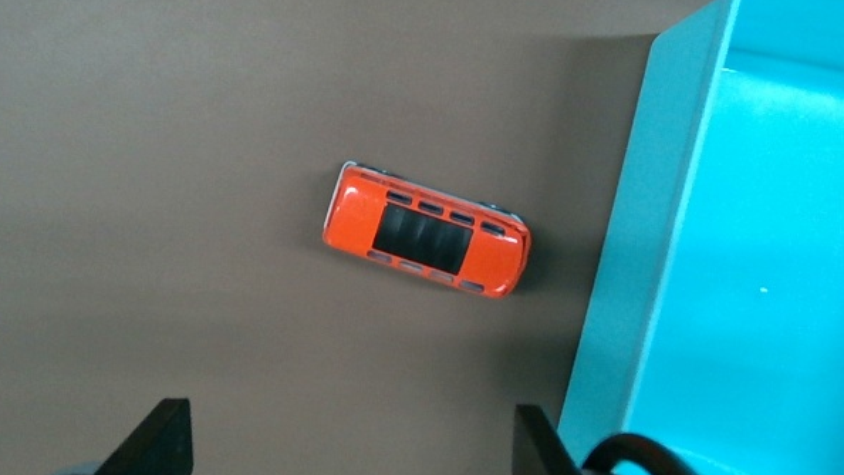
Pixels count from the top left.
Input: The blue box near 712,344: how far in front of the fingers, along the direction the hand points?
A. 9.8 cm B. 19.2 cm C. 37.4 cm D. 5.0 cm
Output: B.
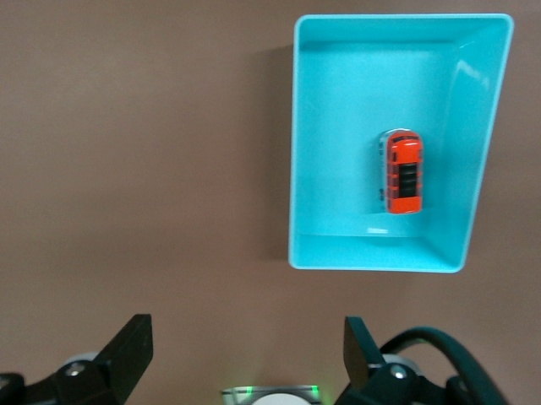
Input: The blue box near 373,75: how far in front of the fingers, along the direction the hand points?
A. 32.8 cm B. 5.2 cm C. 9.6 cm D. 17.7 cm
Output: A.
